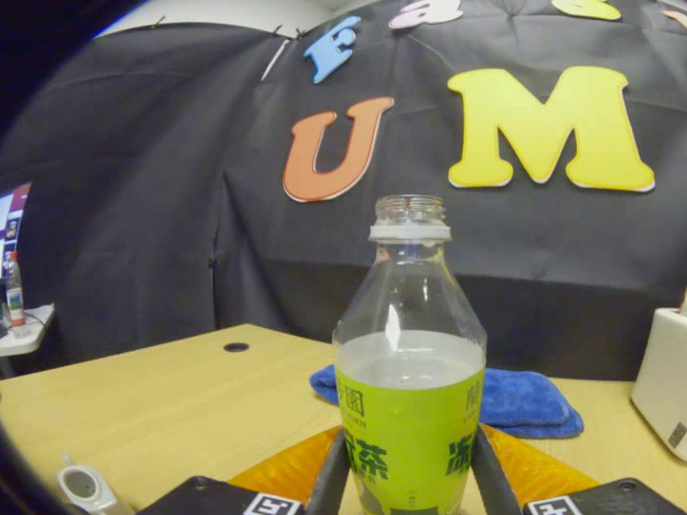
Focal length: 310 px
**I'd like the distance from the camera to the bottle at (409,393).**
~82 millimetres

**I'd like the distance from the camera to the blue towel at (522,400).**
~277 millimetres

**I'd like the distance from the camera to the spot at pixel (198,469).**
~208 millimetres

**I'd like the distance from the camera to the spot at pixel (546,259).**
~389 millimetres

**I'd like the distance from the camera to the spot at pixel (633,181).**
~297 millimetres

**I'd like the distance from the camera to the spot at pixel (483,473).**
~78 millimetres

